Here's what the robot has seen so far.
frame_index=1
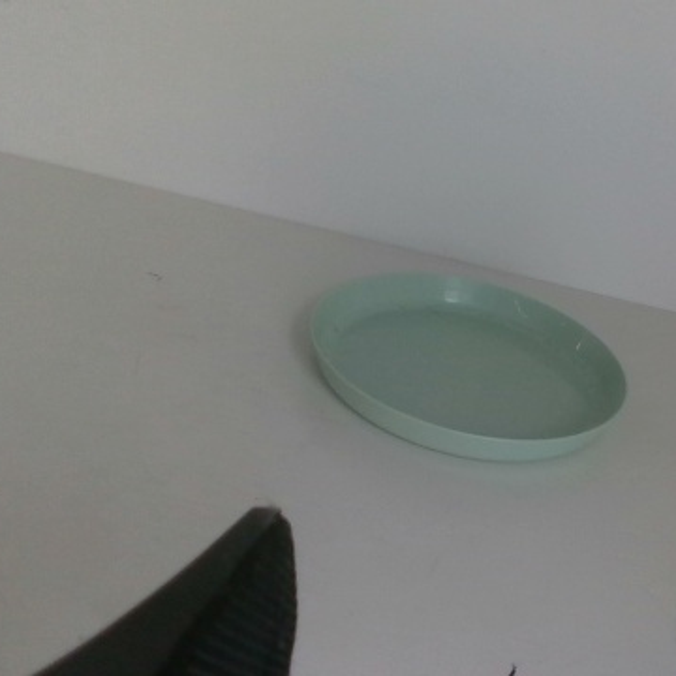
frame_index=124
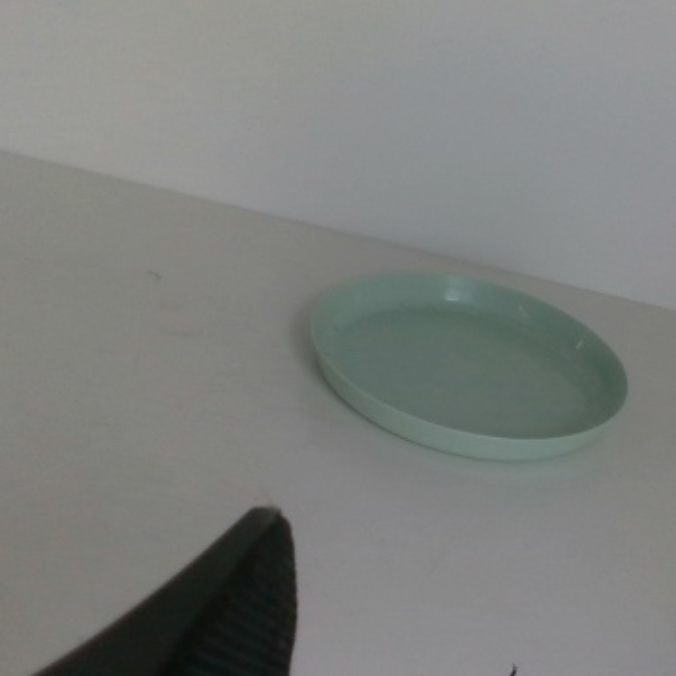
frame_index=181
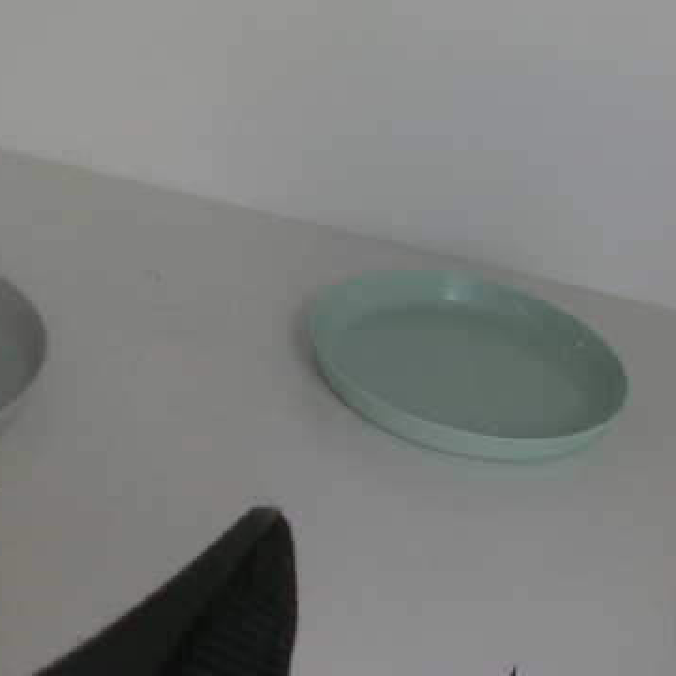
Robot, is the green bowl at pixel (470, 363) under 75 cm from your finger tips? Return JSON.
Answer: {"estimate": true}
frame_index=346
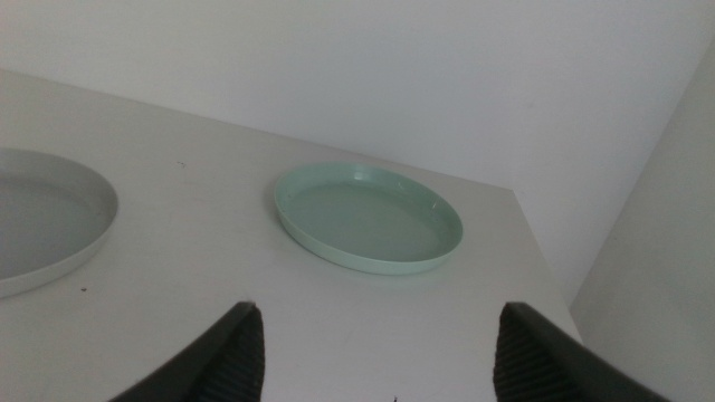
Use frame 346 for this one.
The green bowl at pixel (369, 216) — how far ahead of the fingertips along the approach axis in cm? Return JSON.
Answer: {"estimate_cm": 37.7}
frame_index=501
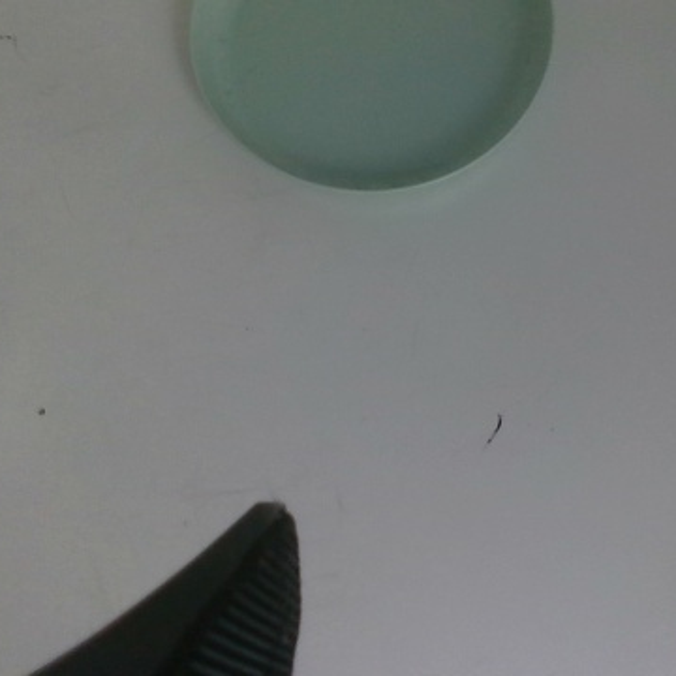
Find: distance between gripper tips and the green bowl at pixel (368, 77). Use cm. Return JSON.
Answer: {"estimate_cm": 38.3}
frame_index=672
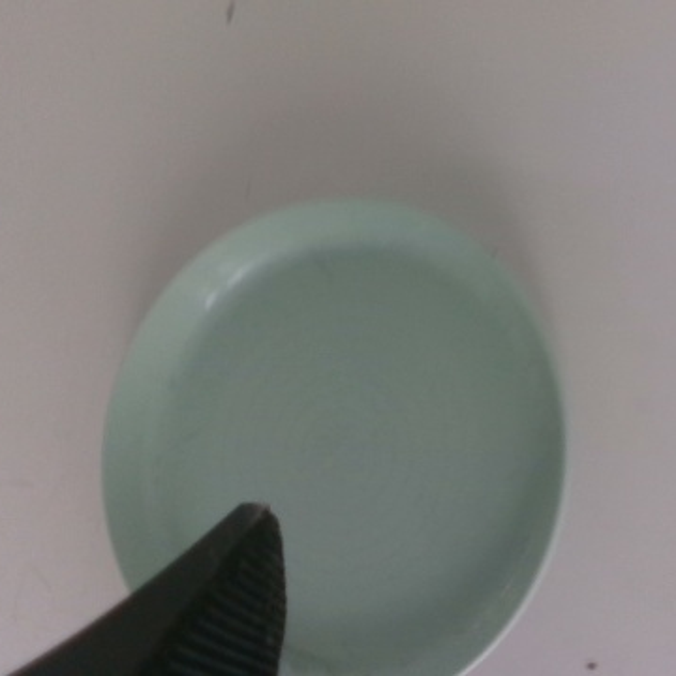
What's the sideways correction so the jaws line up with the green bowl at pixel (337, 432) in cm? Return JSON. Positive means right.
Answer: {"right_cm": -5.0}
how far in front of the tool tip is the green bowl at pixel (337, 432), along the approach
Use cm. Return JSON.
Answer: {"estimate_cm": 19.0}
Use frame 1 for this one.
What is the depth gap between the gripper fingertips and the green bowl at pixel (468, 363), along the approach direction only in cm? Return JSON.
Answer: {"estimate_cm": 37.7}
